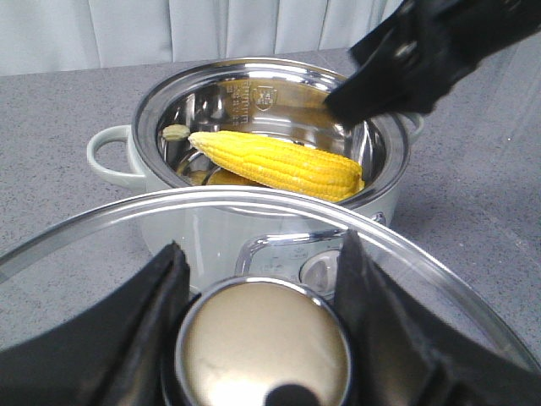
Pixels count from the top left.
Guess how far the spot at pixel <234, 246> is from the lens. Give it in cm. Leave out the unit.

23.4

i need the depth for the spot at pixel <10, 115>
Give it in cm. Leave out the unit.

56.1

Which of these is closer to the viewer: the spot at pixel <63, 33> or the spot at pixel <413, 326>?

spot at pixel <413, 326>

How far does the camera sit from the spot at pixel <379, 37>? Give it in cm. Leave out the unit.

32.6

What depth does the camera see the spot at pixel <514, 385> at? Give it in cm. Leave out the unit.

6.3

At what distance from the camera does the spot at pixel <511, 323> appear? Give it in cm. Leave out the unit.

38.6

